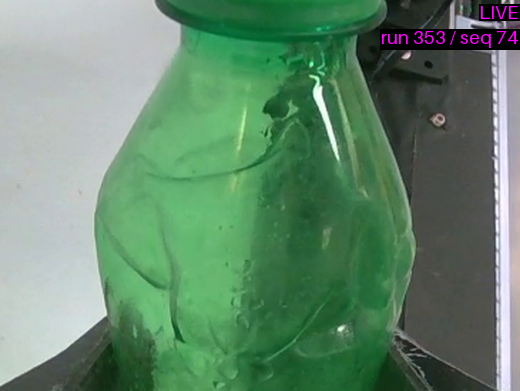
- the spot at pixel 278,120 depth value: 8.2 cm
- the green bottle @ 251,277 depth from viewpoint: 8.5 cm
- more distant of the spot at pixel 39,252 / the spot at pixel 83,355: the spot at pixel 39,252
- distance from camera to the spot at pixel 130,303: 9.4 cm
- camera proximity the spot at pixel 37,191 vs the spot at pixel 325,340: the spot at pixel 325,340
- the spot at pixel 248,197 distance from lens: 8.4 cm
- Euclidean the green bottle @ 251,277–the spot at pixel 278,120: 2.4 cm
